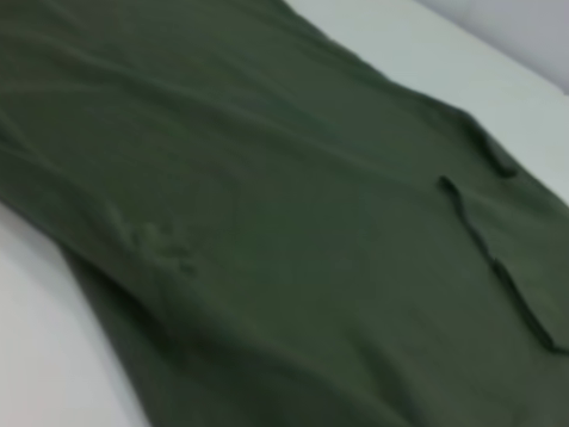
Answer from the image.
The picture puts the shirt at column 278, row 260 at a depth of 0.40 m.
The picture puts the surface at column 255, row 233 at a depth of 0.41 m.
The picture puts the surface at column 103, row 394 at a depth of 0.27 m.
